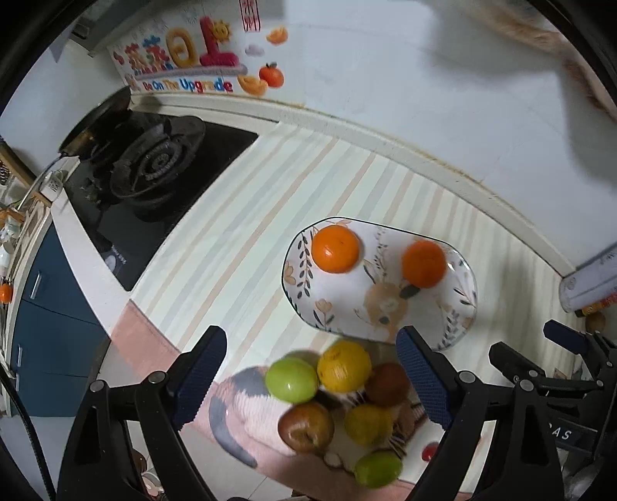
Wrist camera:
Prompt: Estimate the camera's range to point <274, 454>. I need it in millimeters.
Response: 234 millimeters

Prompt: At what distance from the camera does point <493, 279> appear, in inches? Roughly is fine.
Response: 12 inches

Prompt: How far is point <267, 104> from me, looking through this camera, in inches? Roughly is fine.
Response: 17 inches

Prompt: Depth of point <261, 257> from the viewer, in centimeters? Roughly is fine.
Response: 34 centimeters

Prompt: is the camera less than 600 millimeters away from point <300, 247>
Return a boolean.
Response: true

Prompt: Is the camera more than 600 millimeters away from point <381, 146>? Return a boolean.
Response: false

